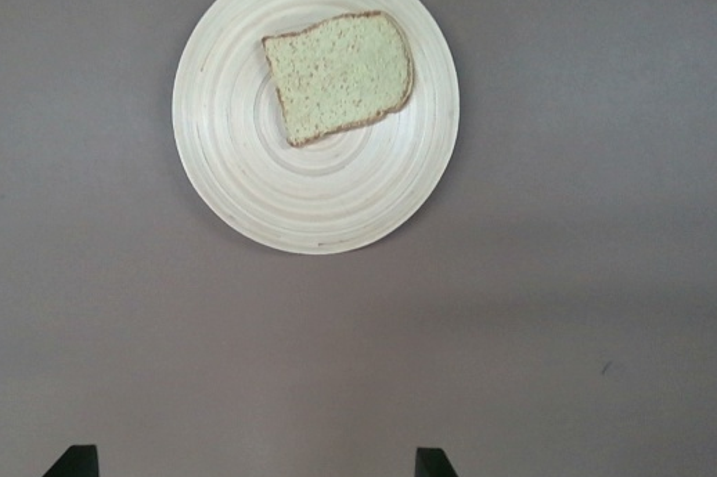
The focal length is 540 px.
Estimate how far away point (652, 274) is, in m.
0.613
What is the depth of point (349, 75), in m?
0.562
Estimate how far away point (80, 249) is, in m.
0.654
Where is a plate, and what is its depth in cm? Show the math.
Pixel: (331, 195)
Edges: (173, 105), (457, 105)
Size in the image = 457 - 173 = 284 px
Physical size ~ 30.4 cm
Distance = focal length * physical size / size in the image = 540 * 30.4 / 284 = 57.8 cm
